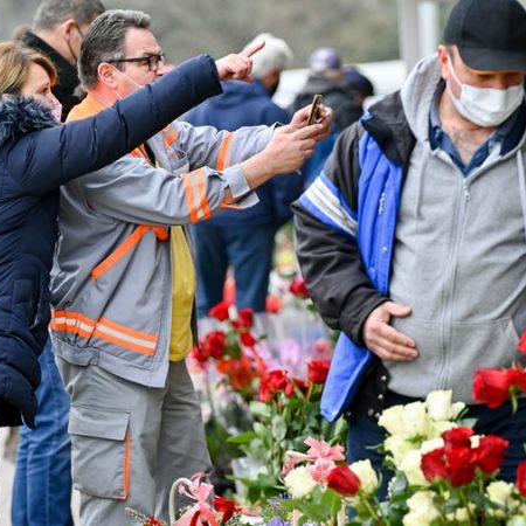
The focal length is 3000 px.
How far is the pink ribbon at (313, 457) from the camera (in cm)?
780.5
